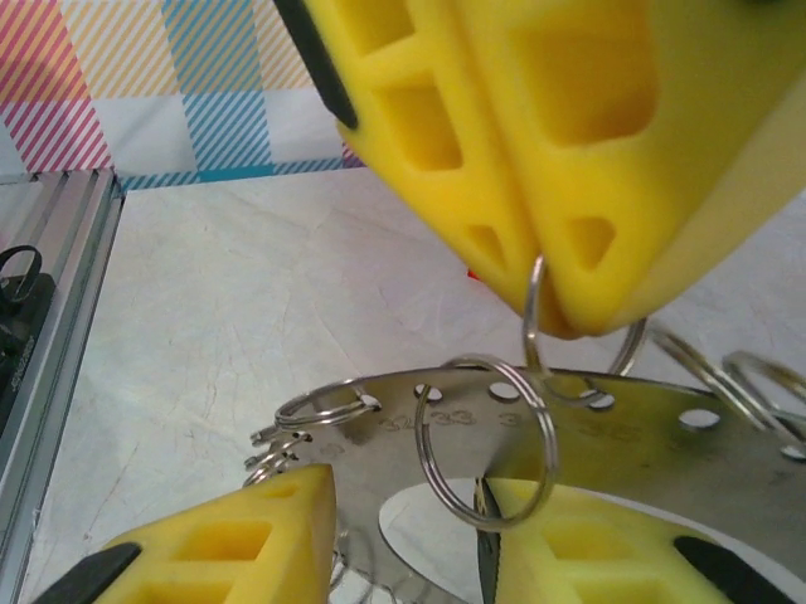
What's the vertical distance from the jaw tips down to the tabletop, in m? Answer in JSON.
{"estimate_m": 0.155}

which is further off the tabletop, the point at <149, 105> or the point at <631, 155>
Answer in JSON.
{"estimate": "point at <631, 155>"}

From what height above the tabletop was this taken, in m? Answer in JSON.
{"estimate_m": 0.240}

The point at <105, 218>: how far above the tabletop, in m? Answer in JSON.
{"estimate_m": 0.000}

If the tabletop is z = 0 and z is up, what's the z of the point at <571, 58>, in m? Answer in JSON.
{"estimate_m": 0.232}

